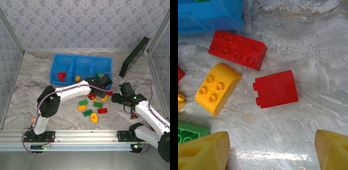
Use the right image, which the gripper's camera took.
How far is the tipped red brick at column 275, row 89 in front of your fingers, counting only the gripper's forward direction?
Approximately 5.3 cm.
